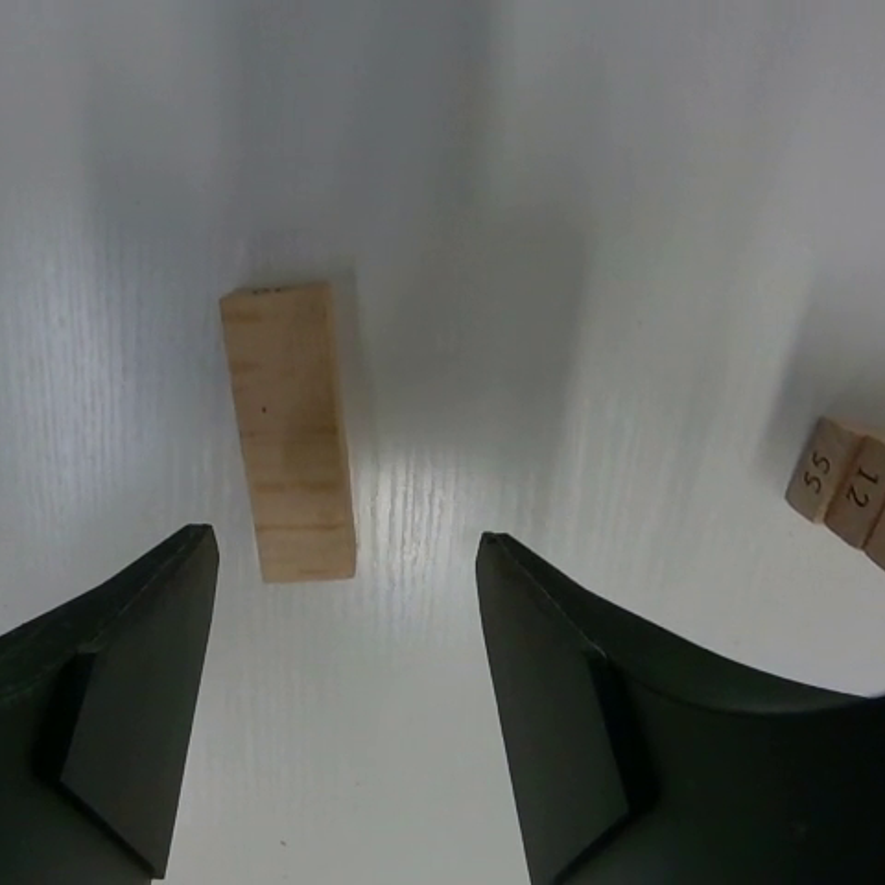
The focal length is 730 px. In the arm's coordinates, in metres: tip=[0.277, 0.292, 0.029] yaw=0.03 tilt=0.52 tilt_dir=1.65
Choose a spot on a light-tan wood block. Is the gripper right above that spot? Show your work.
Light-tan wood block: at (852, 515)
Spot straight below the gripper: (343, 493)
Error right in the image ≈ 0.121 m
Error up in the image ≈ -0.002 m
Image right, in the arm's axes = (cos(yaw), sin(yaw)) = (cos(0.03), sin(0.03)) = (1.000, 0.030)
Image up, in the arm's axes = (-sin(yaw), cos(yaw)) = (-0.030, 1.000)
Move = error right × image right + error up × image up = 0.121 × (1.000, 0.030) + (-0.002) × (-0.030, 1.000) = (0.121, 0.002) m
New position = tip + move = (0.277, 0.292) + (0.121, 0.002) = (0.398, 0.294) m
Distance to move = √(0.121² + 0.002²) = 0.121 m
Lined up (within 0.02 m)? 0.121 ≥ 0.02, so no
